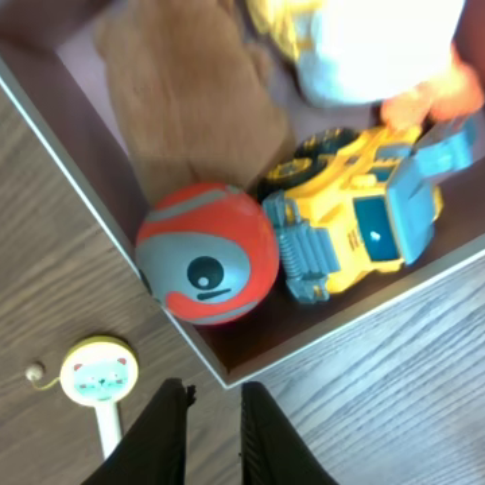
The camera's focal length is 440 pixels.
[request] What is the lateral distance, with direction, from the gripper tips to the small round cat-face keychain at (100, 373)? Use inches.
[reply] left 3.0 inches
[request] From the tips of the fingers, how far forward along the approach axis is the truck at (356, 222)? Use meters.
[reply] about 0.097 meters
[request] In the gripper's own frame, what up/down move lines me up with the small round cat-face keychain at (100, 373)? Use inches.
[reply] down 5.2 inches
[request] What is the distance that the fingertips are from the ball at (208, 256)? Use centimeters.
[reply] about 6.9 centimeters
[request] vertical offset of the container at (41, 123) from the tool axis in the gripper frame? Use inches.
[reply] up 1.5 inches
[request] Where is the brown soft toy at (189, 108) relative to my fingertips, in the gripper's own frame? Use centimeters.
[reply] left 1.0 centimeters; up 4.3 centimeters; forward 11.2 centimeters
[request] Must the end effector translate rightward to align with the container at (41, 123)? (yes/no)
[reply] no
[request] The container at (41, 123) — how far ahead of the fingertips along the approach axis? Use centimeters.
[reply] about 11.1 centimeters
